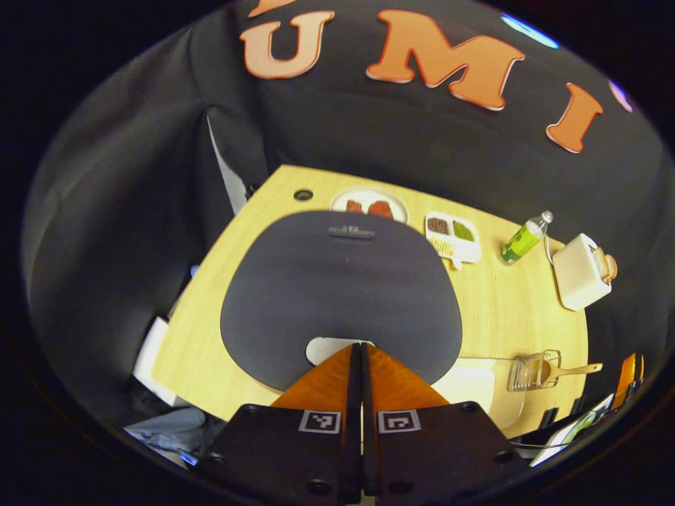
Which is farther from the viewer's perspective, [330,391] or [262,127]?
[262,127]

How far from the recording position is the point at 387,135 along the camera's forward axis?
0.534 meters

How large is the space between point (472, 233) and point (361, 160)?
415 millimetres

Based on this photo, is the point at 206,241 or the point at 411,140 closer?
the point at 411,140

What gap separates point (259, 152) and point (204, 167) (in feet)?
0.840

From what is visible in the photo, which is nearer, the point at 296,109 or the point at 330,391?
the point at 330,391

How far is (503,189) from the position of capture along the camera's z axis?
521mm

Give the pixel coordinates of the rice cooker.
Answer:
(339, 295)

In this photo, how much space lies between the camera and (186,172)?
0.689 metres

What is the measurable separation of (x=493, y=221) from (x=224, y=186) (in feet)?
3.908

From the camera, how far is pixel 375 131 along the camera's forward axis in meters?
0.535

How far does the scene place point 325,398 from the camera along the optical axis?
0.260 ft

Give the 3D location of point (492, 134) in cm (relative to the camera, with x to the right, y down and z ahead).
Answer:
(39.2, -35.3, 39.9)

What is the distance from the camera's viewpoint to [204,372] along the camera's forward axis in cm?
31.3

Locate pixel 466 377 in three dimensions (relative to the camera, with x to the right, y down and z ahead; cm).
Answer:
(23.3, 26.2, 30.4)

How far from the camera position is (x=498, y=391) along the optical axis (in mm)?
274

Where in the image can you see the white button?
(324, 349)

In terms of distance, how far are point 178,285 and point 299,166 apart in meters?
0.830

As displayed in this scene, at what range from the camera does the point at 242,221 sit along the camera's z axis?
565mm
